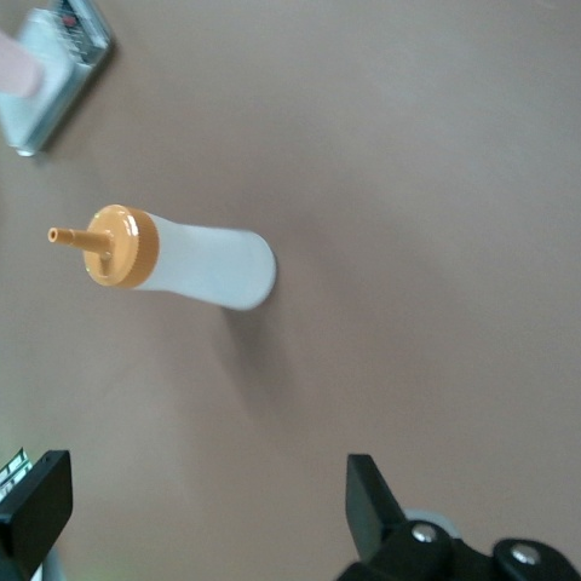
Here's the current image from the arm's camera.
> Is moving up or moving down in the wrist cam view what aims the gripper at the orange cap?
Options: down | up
up
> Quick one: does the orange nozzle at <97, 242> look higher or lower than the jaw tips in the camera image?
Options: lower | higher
higher
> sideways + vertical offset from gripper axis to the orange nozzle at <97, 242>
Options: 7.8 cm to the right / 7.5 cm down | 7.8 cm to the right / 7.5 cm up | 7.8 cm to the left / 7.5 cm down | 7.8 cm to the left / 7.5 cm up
7.8 cm to the left / 7.5 cm up
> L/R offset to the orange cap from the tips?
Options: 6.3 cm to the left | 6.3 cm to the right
6.3 cm to the left
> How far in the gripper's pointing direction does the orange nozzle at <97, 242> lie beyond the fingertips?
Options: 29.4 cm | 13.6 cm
13.6 cm
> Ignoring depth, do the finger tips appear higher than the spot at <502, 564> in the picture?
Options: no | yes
yes
